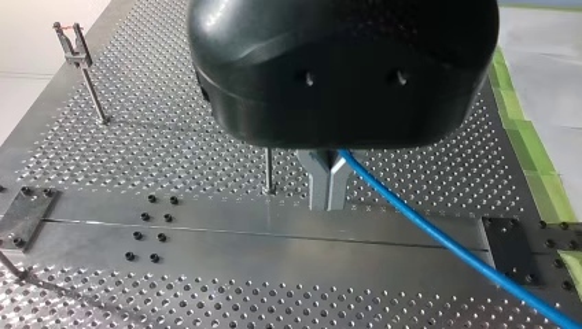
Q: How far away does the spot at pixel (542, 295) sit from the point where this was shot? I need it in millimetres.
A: 497 millimetres.
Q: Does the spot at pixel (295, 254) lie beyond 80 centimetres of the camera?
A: Nope.
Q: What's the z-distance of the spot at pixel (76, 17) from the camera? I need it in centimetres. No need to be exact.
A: 162 centimetres.
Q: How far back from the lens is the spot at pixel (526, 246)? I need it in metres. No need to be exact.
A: 0.54 metres.
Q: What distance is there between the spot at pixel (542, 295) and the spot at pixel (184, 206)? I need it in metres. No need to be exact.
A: 0.46 metres.
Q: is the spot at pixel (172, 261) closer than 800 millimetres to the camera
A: Yep.
